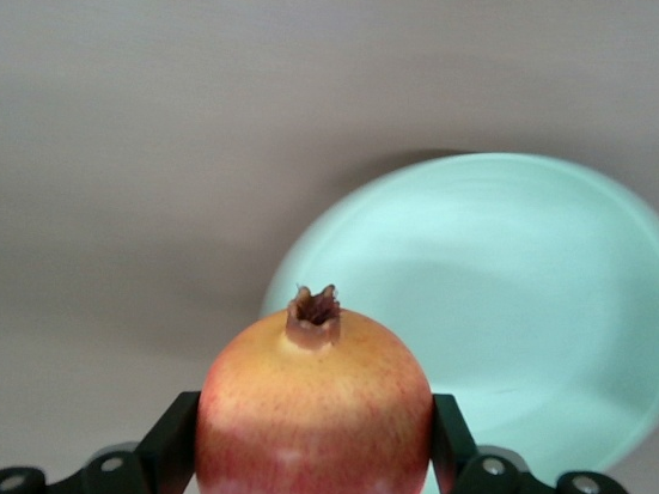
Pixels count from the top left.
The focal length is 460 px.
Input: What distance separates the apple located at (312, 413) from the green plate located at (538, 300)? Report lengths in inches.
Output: about 7.5 inches
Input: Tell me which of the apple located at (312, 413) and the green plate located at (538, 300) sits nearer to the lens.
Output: the apple
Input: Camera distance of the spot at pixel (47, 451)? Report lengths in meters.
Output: about 0.327 meters
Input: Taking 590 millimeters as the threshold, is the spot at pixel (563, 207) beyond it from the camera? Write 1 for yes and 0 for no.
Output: 0
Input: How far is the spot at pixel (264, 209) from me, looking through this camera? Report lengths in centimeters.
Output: about 25.8 centimeters
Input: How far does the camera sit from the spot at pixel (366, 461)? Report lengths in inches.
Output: about 4.5 inches
